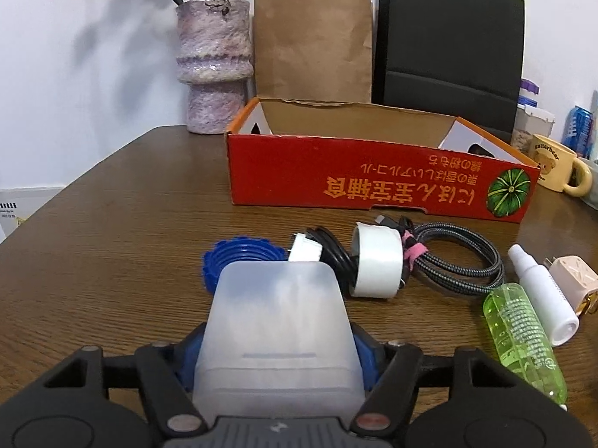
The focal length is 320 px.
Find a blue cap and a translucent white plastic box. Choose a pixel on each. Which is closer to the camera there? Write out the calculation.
Blue cap: pixel (242, 248), depth ~ 21.1 cm
Translucent white plastic box: pixel (278, 354), depth ~ 10.6 cm
Depths: 10.6 < 21.1
Closer to the camera: translucent white plastic box
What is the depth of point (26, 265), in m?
0.226
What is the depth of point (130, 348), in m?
0.168
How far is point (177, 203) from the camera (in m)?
0.316
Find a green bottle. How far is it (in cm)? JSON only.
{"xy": [523, 346], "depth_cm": 13.7}
